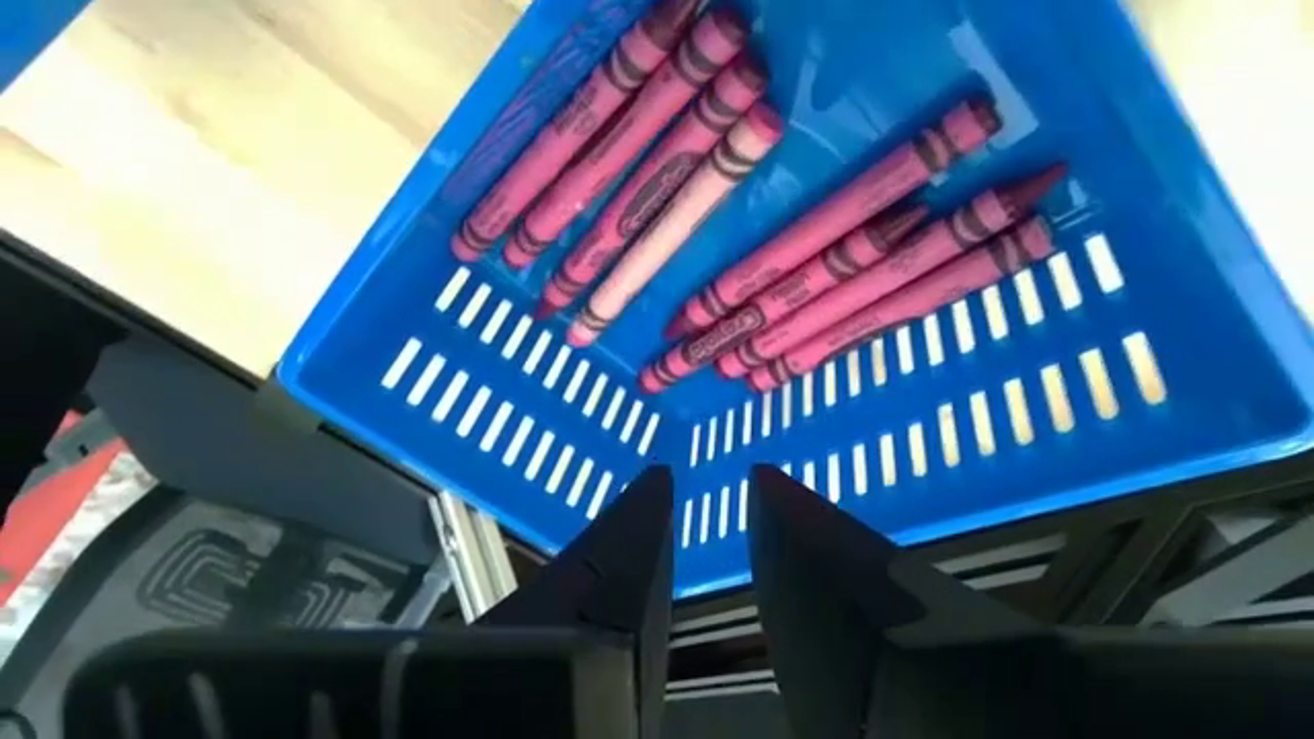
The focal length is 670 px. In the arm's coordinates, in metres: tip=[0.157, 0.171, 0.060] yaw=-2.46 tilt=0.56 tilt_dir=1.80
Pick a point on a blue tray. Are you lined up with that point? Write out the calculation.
Blue tray: pixel (1105, 378)
Going straight down, the gripper lands at: (773, 254)
Gap right in the image ~ 0.062 m
Gap up in the image ~ 0.008 m (measured in the arm's xy plane; from this camera angle, the point appears below the landing spot)
Image right, in the arm's axes = (cos(yaw), sin(yaw)) = (cos(-2.46), sin(-2.46)) = (-0.777, -0.630)
Image up, in the arm's axes = (-sin(yaw), cos(yaw)) = (0.630, -0.777)
Move = gap right * image right + gap up * image up = 0.062 * (-0.777, -0.630) + 0.008 * (0.630, -0.777) = (-0.043, -0.045) m
Goal = tip + move = (0.157, 0.171) + (-0.043, -0.045) = (0.114, 0.126) m
Length of the move = sqrt((-0.043)**2 + (-0.045)**2) = 0.062 m
Lined up (within 0.02 m)? 0.062 >= 0.02, so no
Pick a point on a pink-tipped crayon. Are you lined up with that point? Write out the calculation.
Pink-tipped crayon: pixel (750, 140)
Going straight down, the gripper lands at: (773, 254)
Gap right in the image ~ -0.008 m
Gap up in the image ~ 0.027 m
Image right, in the arm's axes = (cos(yaw), sin(yaw)) = (cos(-2.46), sin(-2.46)) = (-0.777, -0.630)
Image up, in the arm's axes = (-sin(yaw), cos(yaw)) = (0.630, -0.777)
Move = gap right * image right + gap up * image up = -0.008 * (-0.777, -0.630) + 0.027 * (0.630, -0.777) = (0.023, -0.016) m
Goal = tip + move = (0.157, 0.171) + (0.023, -0.016) = (0.180, 0.155) m
Length of the move = sqrt(0.023**2 + (-0.016)**2) = 0.028 m
Lined up (within 0.02 m)? 0.028 >= 0.02, so no
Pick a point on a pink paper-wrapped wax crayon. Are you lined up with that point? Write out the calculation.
Pink paper-wrapped wax crayon: pixel (731, 93)
Going straight down, the gripper lands at: (773, 254)
Gap right in the image ~ -0.012 m
Gap up in the image ~ 0.036 m
Image right, in the arm's axes = (cos(yaw), sin(yaw)) = (cos(-2.46), sin(-2.46)) = (-0.777, -0.630)
Image up, in the arm's axes = (-sin(yaw), cos(yaw)) = (0.630, -0.777)
Move = gap right * image right + gap up * image up = -0.012 * (-0.777, -0.630) + 0.036 * (0.630, -0.777) = (0.032, -0.020) m
Goal = tip + move = (0.157, 0.171) + (0.032, -0.020) = (0.189, 0.151) m
Length of the move = sqrt(0.032**2 + (-0.020)**2) = 0.038 m
Lined up (within 0.02 m)? 0.038 >= 0.02, so no
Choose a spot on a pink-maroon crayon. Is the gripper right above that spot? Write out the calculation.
Pink-maroon crayon: pixel (1023, 245)
Going straight down, the gripper lands at: (773, 254)
Gap right in the image ~ 0.048 m
Gap up in the image ~ 0.012 m
Image right, in the arm's axes = (cos(yaw), sin(yaw)) = (cos(-2.46), sin(-2.46)) = (-0.777, -0.630)
Image up, in the arm's axes = (-sin(yaw), cos(yaw)) = (0.630, -0.777)
Move = gap right * image right + gap up * image up = 0.048 * (-0.777, -0.630) + 0.012 * (0.630, -0.777) = (-0.030, -0.040) m
Goal = tip + move = (0.157, 0.171) + (-0.030, -0.040) = (0.127, 0.131) m
Length of the move = sqrt((-0.030)**2 + (-0.040)**2) = 0.050 m
Lined up (within 0.02 m)? 0.050 >= 0.02, so no
